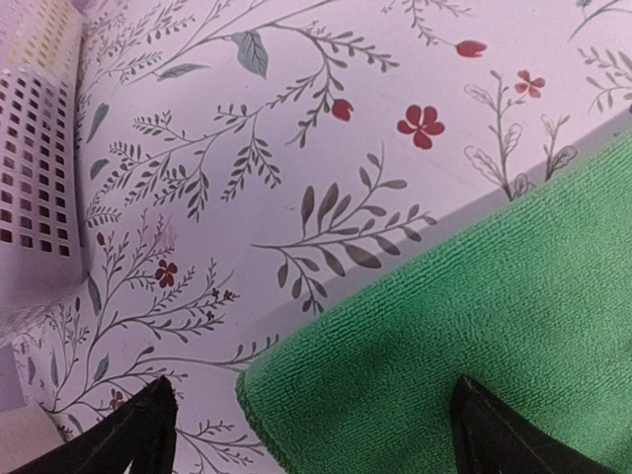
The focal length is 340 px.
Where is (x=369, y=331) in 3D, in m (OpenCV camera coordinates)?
(0.017, 0.029, 0.095)

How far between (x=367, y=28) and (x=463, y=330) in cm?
12.2

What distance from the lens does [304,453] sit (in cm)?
10.1

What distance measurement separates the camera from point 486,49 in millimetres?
104

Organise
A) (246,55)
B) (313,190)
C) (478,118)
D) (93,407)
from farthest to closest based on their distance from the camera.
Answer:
1. (93,407)
2. (246,55)
3. (313,190)
4. (478,118)

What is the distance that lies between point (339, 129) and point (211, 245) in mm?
71

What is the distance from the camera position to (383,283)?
3.72 inches

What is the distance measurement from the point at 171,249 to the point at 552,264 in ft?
0.50

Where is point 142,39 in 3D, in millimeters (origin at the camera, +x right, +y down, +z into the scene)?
(-119, -135, 188)

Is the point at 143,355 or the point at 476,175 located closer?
the point at 476,175

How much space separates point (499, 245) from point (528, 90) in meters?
0.06

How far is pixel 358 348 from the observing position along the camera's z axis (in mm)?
96

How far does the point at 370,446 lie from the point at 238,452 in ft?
0.21

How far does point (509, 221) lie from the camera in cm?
8.6

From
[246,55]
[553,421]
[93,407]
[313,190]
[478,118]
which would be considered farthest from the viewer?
[93,407]

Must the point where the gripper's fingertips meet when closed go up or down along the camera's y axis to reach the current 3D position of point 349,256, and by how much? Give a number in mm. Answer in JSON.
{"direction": "up", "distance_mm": 44}

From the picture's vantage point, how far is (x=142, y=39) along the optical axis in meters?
0.19

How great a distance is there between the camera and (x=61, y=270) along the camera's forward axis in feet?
0.49

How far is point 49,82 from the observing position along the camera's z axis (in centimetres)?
17.2

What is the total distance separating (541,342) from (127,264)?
18.6cm

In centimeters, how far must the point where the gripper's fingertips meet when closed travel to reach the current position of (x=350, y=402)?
1.2

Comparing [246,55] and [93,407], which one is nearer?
[246,55]

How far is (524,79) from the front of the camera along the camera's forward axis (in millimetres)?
98

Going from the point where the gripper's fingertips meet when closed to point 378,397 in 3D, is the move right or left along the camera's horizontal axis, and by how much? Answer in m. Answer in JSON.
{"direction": "right", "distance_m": 0.020}

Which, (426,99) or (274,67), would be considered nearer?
(426,99)

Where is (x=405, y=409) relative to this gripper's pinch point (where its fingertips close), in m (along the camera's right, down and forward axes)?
(0.029, 0.004, 0.000)

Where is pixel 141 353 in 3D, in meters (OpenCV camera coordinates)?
(-0.088, 0.062, 0.151)
